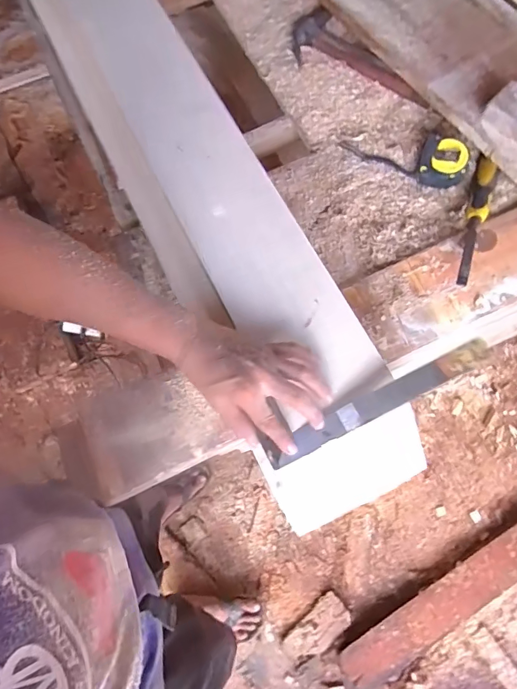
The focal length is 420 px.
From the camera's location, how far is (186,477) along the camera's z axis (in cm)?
122.0

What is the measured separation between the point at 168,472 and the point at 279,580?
0.84 meters

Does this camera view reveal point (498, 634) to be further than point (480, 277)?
Yes

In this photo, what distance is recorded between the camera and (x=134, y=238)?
63.6 centimetres

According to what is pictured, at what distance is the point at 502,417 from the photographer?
1287 mm

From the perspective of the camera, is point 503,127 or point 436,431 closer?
point 503,127

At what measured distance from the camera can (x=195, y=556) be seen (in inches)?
46.31

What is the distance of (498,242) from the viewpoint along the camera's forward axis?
1.876 ft

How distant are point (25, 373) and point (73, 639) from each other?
1.20m

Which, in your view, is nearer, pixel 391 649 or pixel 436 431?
pixel 391 649

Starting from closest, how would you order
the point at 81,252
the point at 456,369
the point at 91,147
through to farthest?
the point at 81,252, the point at 456,369, the point at 91,147

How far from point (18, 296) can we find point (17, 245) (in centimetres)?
4.1

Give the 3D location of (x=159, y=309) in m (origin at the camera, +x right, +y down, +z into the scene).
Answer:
(-0.093, -0.033, 0.395)

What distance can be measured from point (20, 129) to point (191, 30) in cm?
89.1

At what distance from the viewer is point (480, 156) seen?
2.032 ft

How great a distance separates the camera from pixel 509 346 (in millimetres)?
1347

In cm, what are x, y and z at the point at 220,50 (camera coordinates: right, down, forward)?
(-11.2, -87.0, 123.6)

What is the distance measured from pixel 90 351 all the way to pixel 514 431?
4.468 ft

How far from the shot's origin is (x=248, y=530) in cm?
120.8

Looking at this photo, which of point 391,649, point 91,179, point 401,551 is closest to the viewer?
point 391,649

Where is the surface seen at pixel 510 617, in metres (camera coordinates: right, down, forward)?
(0.681, 0.737, 1.128)

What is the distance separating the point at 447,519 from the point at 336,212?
1007 millimetres

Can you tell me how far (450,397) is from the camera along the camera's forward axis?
129.9 cm
